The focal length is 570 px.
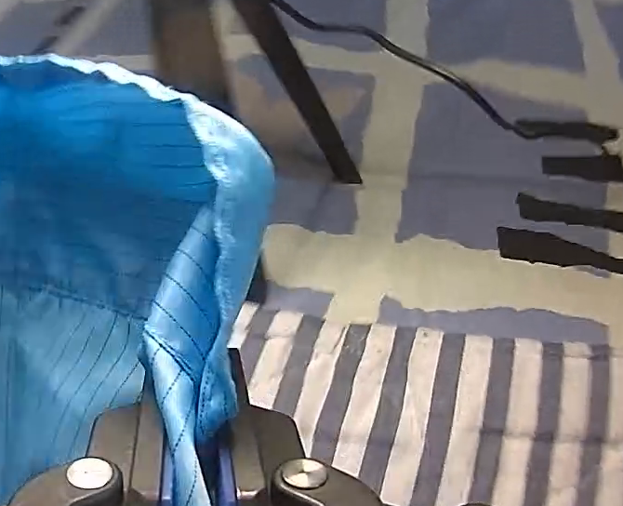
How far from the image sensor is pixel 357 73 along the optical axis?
35.0 cm

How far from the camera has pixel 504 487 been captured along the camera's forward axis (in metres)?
0.20

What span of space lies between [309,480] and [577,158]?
269 millimetres

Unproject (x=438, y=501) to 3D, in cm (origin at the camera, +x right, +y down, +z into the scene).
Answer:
(5.2, 9.3, 20.1)

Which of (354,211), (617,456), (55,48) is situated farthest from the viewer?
(55,48)

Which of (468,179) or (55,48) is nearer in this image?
(468,179)

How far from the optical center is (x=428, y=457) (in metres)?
0.21

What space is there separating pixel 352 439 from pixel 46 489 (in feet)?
0.53

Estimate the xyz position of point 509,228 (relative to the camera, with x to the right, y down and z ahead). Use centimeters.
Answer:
(9.8, -1.0, 27.0)

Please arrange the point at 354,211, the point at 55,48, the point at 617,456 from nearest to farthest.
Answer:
the point at 617,456
the point at 354,211
the point at 55,48

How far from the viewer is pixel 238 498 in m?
0.08

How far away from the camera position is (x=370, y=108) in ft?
1.08

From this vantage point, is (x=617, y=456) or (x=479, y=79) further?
(x=479, y=79)

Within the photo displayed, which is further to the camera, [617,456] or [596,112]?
[596,112]

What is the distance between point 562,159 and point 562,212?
3.7 centimetres

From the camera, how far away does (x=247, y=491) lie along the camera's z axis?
7.8cm

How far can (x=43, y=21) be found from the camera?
0.48 m

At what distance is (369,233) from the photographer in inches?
10.86

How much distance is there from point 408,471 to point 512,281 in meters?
0.10

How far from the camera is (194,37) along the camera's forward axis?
0.23 metres

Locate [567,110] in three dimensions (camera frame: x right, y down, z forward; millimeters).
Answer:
(158, -80, 314)

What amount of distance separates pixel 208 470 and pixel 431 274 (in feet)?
0.61

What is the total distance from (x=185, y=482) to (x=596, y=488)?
0.18 metres
